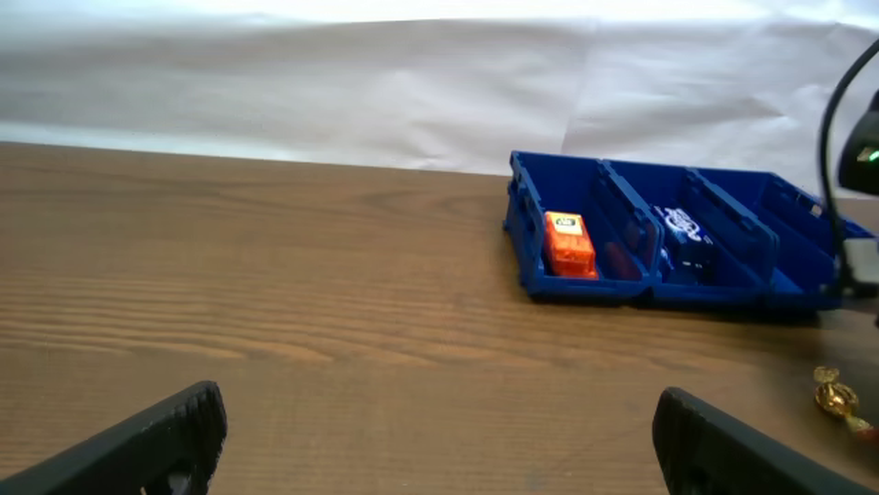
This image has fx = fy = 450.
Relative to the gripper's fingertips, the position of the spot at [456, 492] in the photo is lower.
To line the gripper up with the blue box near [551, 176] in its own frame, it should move 11 cm to the right and 7 cm down.
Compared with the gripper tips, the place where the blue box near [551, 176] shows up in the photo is higher.
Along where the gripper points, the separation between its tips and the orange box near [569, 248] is 29 cm.
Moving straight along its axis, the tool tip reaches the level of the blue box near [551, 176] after 41 cm.
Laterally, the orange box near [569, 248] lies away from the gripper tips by 10 cm to the right.
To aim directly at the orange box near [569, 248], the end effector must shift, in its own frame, down.
